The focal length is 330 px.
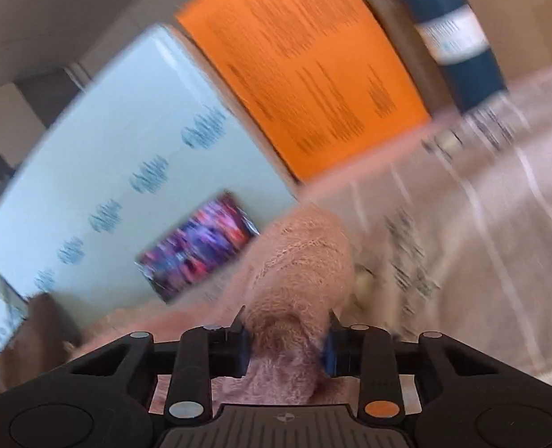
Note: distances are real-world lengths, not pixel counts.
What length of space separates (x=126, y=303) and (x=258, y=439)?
1.516 feet

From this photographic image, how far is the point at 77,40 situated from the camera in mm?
2938

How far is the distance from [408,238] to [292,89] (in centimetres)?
25.8

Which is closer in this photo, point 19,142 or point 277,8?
point 277,8

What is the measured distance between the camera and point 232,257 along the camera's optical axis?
39.0 centimetres

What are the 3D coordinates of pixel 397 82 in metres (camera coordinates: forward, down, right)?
(0.344, -0.165, 0.140)

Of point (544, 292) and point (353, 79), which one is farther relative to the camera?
point (353, 79)

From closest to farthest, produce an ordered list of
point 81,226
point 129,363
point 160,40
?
point 129,363 < point 160,40 < point 81,226

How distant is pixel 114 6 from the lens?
2.850 m

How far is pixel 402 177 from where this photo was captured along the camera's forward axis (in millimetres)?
287

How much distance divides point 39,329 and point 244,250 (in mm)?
323

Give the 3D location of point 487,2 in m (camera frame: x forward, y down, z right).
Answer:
(0.259, -0.255, 0.236)

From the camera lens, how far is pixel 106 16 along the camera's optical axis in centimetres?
294.3

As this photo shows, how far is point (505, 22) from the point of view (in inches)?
10.44

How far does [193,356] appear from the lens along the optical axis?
0.076 m

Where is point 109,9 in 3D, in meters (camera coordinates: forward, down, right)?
(2.861, -2.439, -1.885)

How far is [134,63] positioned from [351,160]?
11.24 inches

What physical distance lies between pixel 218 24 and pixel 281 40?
80 mm

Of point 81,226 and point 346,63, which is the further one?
point 81,226

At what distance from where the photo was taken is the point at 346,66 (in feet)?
1.144

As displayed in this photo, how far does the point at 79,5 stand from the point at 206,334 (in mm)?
3626

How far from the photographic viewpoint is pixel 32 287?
43.0 centimetres

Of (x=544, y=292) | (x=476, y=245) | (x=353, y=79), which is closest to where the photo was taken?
(x=544, y=292)
